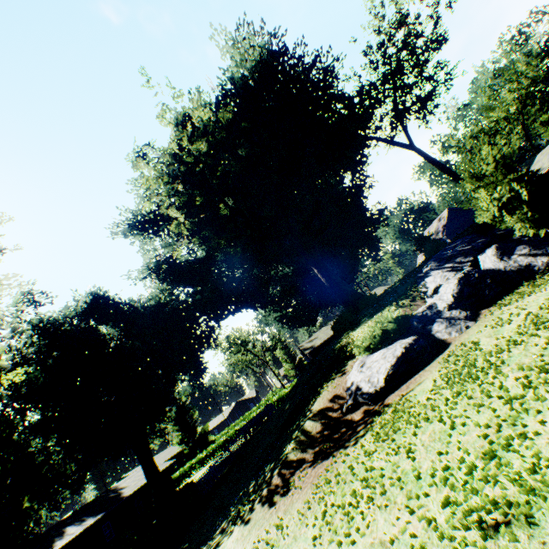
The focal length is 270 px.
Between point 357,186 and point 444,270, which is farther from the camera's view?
point 357,186

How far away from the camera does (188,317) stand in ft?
113

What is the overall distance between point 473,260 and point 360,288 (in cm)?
5432

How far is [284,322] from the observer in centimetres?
4366

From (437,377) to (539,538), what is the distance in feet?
20.5

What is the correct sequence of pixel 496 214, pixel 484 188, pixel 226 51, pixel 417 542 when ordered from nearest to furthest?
pixel 417 542 → pixel 496 214 → pixel 484 188 → pixel 226 51

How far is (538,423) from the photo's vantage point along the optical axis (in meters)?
4.19

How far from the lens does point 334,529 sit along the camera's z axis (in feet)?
17.0

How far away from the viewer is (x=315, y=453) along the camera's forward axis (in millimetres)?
9836

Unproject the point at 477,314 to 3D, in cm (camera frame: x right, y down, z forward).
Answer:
(849, 167, 1149)

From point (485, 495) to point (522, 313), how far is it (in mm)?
7152

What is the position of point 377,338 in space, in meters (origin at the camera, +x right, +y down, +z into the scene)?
(4.75, 2.96, 12.71)

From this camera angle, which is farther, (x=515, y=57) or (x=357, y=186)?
(x=515, y=57)

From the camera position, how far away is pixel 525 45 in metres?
62.2

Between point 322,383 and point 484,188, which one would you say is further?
point 322,383

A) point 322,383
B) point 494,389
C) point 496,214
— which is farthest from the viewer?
point 322,383

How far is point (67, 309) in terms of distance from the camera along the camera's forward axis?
30984 mm

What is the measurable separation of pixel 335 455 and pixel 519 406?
217 inches

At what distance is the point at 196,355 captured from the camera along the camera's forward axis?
39.9 m

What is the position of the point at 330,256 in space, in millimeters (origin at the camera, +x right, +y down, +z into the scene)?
(8015, -2508, 39156)

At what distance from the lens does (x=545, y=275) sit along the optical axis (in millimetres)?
10359

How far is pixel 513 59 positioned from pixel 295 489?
323 ft

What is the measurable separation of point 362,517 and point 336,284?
25.7 metres
